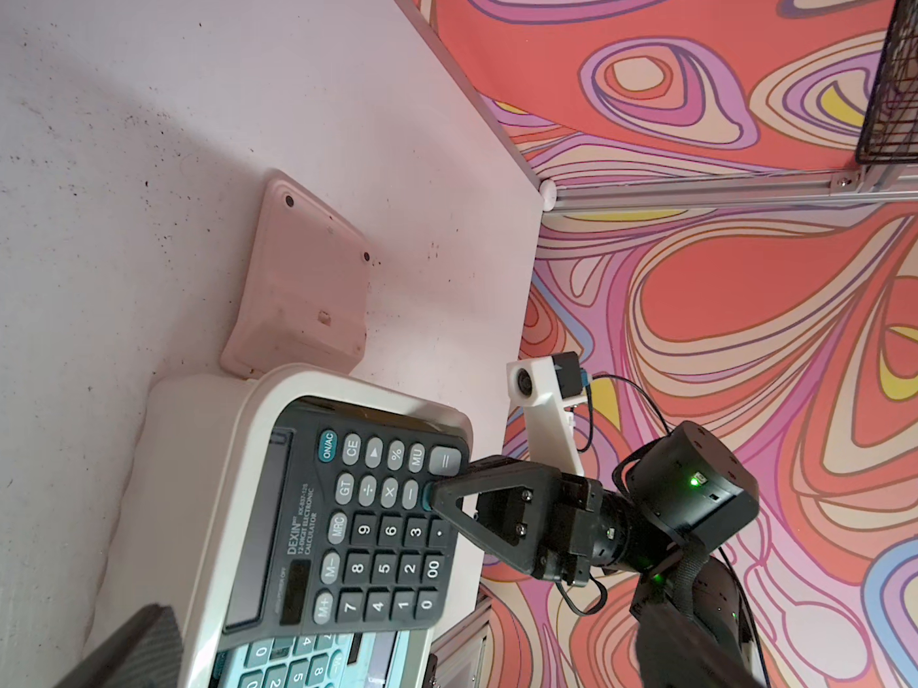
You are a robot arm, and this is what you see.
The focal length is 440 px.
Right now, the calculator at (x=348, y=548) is 18 centimetres from the gripper tips.
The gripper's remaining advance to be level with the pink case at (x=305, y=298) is 27 centimetres.
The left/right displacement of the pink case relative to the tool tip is 10 centimetres left.
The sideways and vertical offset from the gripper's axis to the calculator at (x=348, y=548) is 5 centimetres left and 11 centimetres down.
